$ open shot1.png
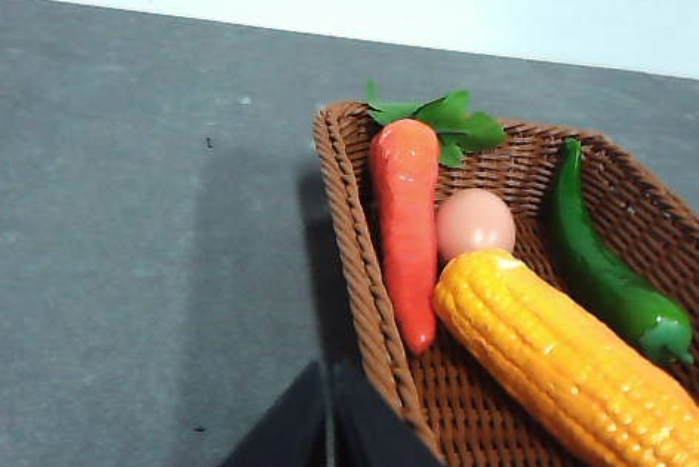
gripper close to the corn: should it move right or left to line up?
Right
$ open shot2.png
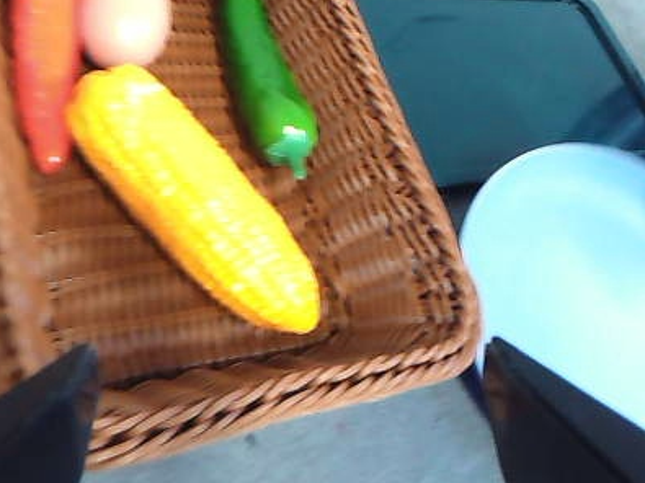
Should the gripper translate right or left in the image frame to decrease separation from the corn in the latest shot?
Left
